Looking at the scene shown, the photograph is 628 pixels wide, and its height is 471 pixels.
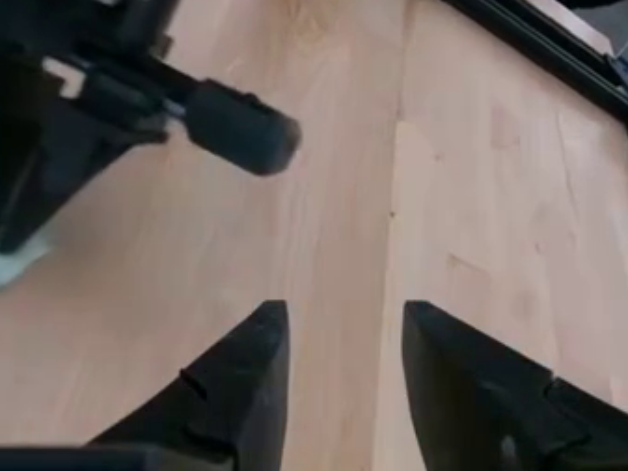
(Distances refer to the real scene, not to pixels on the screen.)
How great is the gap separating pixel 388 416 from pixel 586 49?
538mm

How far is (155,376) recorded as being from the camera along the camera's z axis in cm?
25.1

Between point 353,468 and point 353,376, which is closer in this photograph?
point 353,468

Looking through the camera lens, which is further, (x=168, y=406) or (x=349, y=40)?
(x=349, y=40)

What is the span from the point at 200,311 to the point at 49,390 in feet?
0.244

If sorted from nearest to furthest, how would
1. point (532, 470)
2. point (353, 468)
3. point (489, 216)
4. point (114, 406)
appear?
point (532, 470) → point (114, 406) → point (353, 468) → point (489, 216)

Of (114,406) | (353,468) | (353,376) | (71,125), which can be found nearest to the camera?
(71,125)

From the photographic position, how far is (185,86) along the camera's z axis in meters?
0.206

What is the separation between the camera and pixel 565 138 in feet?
1.901

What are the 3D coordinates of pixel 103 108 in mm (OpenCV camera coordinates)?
(-73, -44, 205)

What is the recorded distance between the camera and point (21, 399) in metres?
0.219

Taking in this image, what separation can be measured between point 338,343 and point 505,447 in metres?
0.246

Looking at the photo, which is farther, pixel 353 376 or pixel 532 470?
pixel 353 376

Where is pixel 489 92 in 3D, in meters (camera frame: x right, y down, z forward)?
(0.154, -0.127, 0.542)

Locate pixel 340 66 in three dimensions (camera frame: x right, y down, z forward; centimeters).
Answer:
(1.8, -12.3, 43.8)

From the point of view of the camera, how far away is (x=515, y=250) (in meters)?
0.440

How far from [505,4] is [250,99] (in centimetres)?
52.3

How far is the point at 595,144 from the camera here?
609mm

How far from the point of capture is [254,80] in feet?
1.242

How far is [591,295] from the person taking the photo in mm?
465

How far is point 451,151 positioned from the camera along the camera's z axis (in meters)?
0.460

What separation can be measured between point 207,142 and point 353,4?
34.3 cm
